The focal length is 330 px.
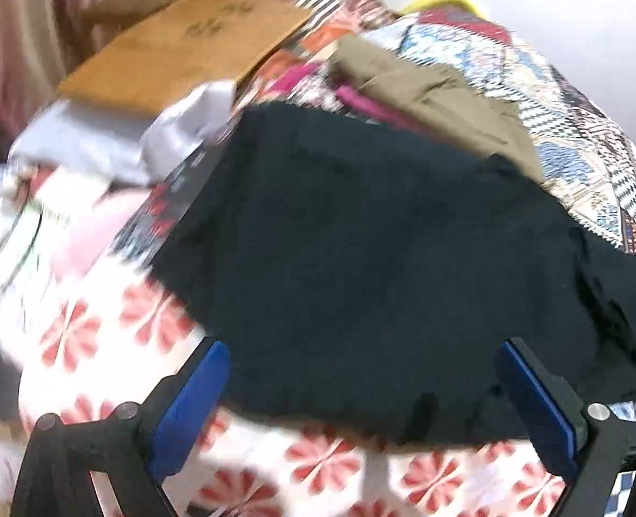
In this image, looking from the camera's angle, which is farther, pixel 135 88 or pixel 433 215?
pixel 135 88

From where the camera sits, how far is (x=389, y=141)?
0.747 feet

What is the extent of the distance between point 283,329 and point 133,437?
101mm

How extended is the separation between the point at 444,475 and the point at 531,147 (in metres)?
0.419

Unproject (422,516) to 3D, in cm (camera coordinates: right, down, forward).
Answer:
(5.4, 14.9, 14.2)

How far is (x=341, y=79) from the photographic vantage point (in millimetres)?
395

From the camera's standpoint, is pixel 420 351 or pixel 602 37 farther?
pixel 602 37

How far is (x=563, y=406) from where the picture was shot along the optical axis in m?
0.061

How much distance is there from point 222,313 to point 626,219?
1.760ft

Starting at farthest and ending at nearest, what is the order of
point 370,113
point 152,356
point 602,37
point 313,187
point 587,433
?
point 602,37, point 370,113, point 313,187, point 152,356, point 587,433

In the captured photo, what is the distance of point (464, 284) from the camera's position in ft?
0.673

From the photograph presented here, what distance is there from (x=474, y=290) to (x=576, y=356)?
10.0cm

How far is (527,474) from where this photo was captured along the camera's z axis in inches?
5.46

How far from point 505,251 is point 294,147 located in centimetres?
17.5

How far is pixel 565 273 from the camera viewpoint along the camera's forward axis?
22.8 centimetres

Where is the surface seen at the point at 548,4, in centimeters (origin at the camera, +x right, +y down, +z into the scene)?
(99.2, -116.3, 88.9)

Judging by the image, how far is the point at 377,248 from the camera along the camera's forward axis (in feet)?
0.643

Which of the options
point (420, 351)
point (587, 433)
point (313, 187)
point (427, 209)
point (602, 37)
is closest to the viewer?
point (587, 433)

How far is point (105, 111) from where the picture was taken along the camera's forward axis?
1.334ft

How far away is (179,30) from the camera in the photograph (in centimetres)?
50.0

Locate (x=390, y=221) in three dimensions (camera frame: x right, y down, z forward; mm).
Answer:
(46, -24, 207)

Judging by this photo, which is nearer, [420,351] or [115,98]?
[420,351]
